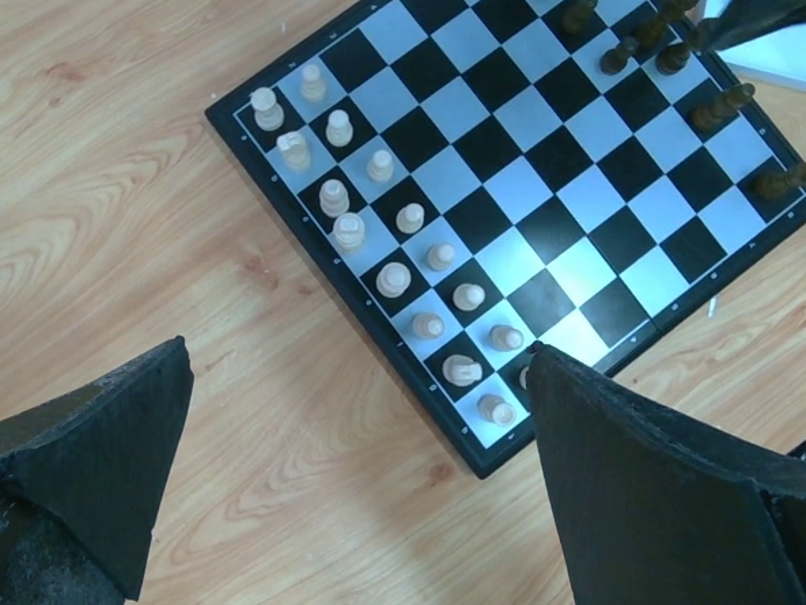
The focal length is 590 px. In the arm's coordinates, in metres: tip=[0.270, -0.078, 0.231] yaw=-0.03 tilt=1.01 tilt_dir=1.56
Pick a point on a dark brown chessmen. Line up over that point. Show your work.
Dark brown chessmen: at (711, 114)
Going straight down, the gripper lands at: (366, 352)
Error right in the image ≈ 0.208 m
Error up in the image ≈ 0.145 m
Image right, in the arm's axes = (cos(yaw), sin(yaw)) = (cos(-0.03), sin(-0.03)) = (1.000, -0.030)
Image up, in the arm's axes = (-sin(yaw), cos(yaw)) = (0.030, 1.000)
Move = error right * image right + error up * image up = 0.208 * (1.000, -0.030) + 0.145 * (0.030, 1.000) = (0.212, 0.139) m
Target = tip + move = (0.270, -0.078) + (0.212, 0.139) = (0.482, 0.061) m
Distance to move = sqrt(0.212^2 + 0.139^2) = 0.254 m
Lined up before moving (within 0.02 m)? 0.254 >= 0.02, so no
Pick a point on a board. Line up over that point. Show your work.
Board: at (604, 218)
Going straight down, the gripper lands at: (366, 352)
Error right in the image ≈ 0.145 m
Error up in the image ≈ 0.083 m
Image right, in the arm's axes = (cos(yaw), sin(yaw)) = (cos(-0.03), sin(-0.03)) = (1.000, -0.030)
Image up, in the arm's axes = (-sin(yaw), cos(yaw)) = (0.030, 1.000)
Move = error right * image right + error up * image up = 0.145 * (1.000, -0.030) + 0.083 * (0.030, 1.000) = (0.147, 0.079) m
Target = tip + move = (0.270, -0.078) + (0.147, 0.079) = (0.417, 0.001) m
Distance to move = sqrt(0.147^2 + 0.079^2) = 0.167 m
Lined up before moving (within 0.02 m)? 0.167 >= 0.02, so no
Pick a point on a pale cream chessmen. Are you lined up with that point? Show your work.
Pale cream chessmen: at (263, 101)
Going straight down, the gripper lands at: (366, 352)
Error right in the image ≈ -0.060 m
Error up in the image ≈ 0.140 m
Image right, in the arm's axes = (cos(yaw), sin(yaw)) = (cos(-0.03), sin(-0.03)) = (1.000, -0.030)
Image up, in the arm's axes = (-sin(yaw), cos(yaw)) = (0.030, 1.000)
Move = error right * image right + error up * image up = -0.060 * (1.000, -0.030) + 0.140 * (0.030, 1.000) = (-0.056, 0.142) m
Target = tip + move = (0.270, -0.078) + (-0.056, 0.142) = (0.214, 0.064) m
Distance to move = sqrt((-0.056)^2 + 0.142^2) = 0.153 m
Lined up (within 0.02 m)? 0.153 >= 0.02, so no
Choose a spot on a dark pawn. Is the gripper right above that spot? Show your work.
Dark pawn: at (615, 57)
Going straight down, the gripper lands at: (366, 352)
Error right in the image ≈ 0.150 m
Error up in the image ≈ 0.180 m
Image right, in the arm's axes = (cos(yaw), sin(yaw)) = (cos(-0.03), sin(-0.03)) = (1.000, -0.030)
Image up, in the arm's axes = (-sin(yaw), cos(yaw)) = (0.030, 1.000)
Move = error right * image right + error up * image up = 0.150 * (1.000, -0.030) + 0.180 * (0.030, 1.000) = (0.155, 0.175) m
Target = tip + move = (0.270, -0.078) + (0.155, 0.175) = (0.425, 0.097) m
Distance to move = sqrt(0.155^2 + 0.175^2) = 0.234 m
Lined up (within 0.02 m)? 0.234 >= 0.02, so no
